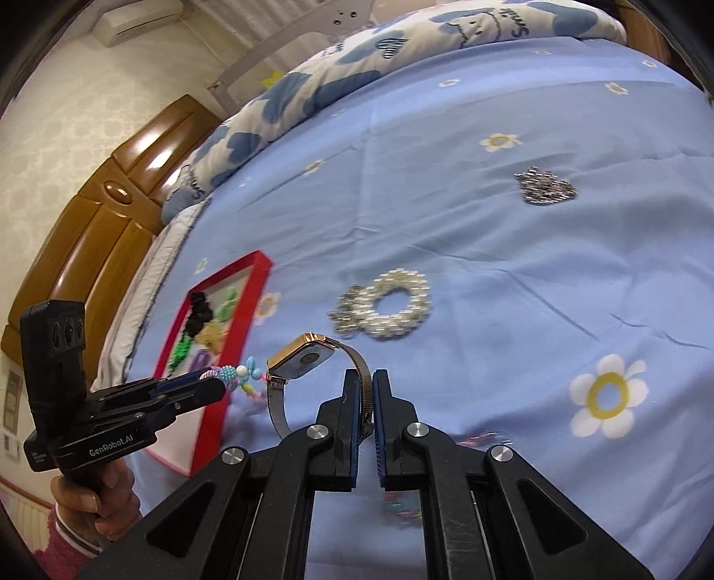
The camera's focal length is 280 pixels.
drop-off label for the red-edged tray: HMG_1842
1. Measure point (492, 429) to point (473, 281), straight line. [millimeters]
about 102 mm
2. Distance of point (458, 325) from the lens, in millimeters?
about 172 mm
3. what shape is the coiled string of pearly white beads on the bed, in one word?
ring
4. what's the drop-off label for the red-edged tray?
HMG_1842
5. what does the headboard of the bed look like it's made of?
shiny brown leather or wood
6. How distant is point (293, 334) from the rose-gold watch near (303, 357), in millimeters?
about 124 mm
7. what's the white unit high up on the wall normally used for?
it's an air conditioner, used to cool or heat the room.
